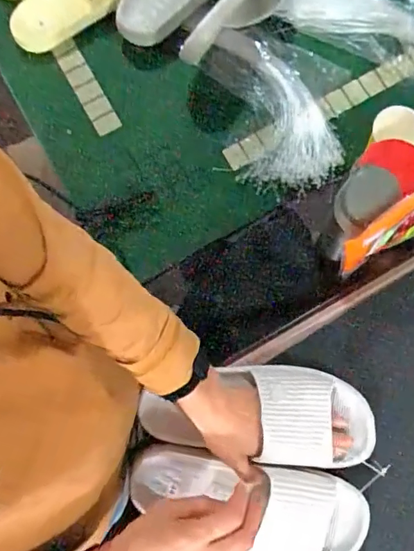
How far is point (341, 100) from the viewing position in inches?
29.09

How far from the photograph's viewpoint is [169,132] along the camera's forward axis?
0.762 m

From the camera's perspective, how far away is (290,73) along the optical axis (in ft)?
2.359

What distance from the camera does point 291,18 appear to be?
773mm

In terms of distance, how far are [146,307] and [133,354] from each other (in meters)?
0.041

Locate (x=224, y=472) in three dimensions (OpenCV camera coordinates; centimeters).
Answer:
(2.1, 22.1, 52.0)

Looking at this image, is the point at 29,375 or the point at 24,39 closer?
the point at 29,375

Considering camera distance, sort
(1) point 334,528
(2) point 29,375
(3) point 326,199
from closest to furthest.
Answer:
1. (2) point 29,375
2. (1) point 334,528
3. (3) point 326,199

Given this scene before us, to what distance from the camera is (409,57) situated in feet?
2.416

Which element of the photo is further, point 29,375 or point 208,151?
point 208,151

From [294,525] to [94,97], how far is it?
2.161 feet

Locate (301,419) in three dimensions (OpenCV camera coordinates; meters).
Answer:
(0.104, 0.157, 0.504)

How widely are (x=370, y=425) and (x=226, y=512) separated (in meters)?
0.187

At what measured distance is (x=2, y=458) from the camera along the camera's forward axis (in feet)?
1.026

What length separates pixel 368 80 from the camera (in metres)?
0.743

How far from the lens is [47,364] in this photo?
36.5 centimetres

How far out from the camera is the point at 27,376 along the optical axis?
34.5cm

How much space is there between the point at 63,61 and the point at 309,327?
1.810 feet

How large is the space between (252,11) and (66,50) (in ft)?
0.949

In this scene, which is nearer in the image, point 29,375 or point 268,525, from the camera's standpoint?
point 29,375

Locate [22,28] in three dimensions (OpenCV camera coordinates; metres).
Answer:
(-0.277, -0.374, 0.781)

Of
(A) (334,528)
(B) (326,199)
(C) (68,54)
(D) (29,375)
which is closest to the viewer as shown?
(D) (29,375)

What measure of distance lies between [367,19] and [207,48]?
0.247 meters
